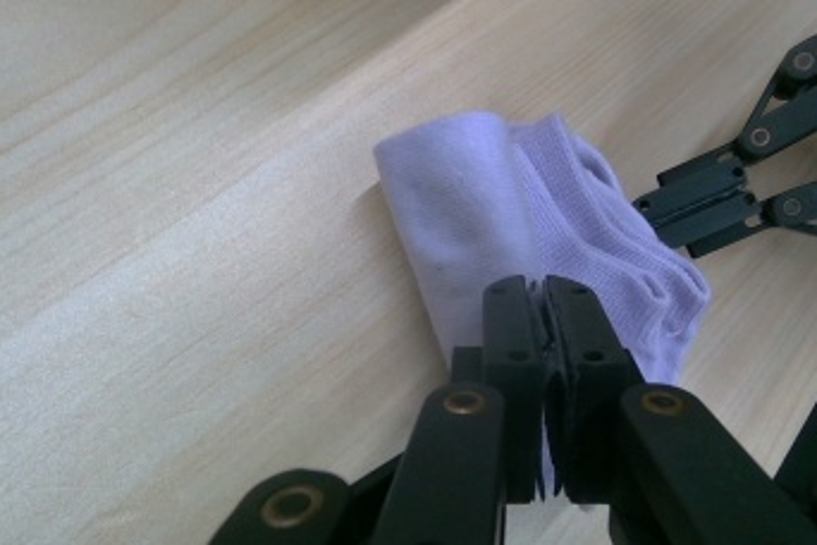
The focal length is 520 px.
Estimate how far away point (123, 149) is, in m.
0.12
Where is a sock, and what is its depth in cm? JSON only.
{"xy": [493, 204], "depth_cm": 11.0}
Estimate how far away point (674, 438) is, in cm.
6.2
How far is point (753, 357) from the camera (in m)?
0.20
